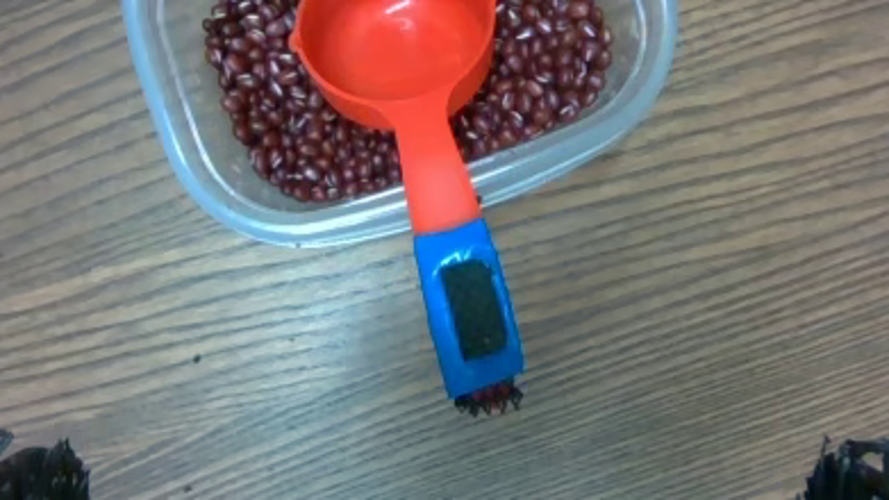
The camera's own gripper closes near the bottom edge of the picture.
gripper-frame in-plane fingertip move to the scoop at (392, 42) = Left 2.1 cm, up 2.2 cm.
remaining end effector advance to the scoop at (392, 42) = 18.8 cm.
